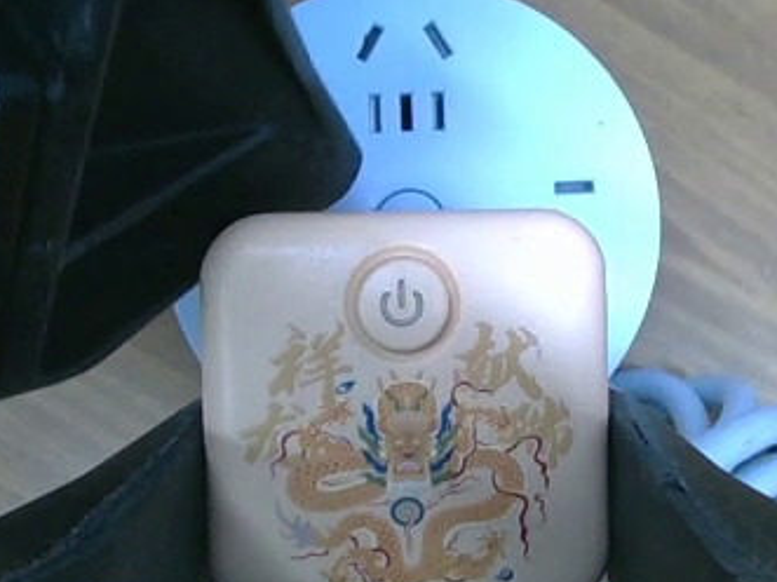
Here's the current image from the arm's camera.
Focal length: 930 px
closer: the round white socket hub or the power button = The power button
